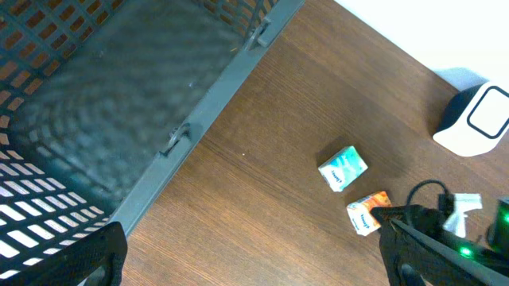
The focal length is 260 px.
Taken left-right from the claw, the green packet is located 160 millimetres right.
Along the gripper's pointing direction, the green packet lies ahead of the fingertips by 325 millimetres.
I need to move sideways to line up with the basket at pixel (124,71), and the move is 217 millimetres left.
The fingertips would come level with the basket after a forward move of 361 millimetres.
